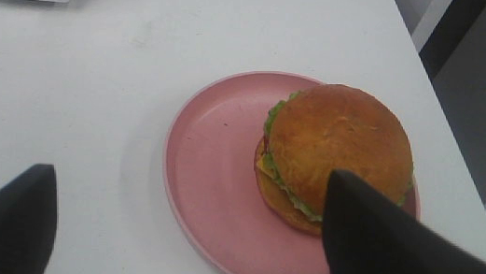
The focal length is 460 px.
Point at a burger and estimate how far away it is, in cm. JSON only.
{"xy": [329, 127], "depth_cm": 31.8}
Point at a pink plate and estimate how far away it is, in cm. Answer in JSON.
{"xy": [221, 212], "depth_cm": 36.7}
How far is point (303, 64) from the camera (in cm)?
49.9
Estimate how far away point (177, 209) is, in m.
0.353
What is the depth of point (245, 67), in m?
0.488
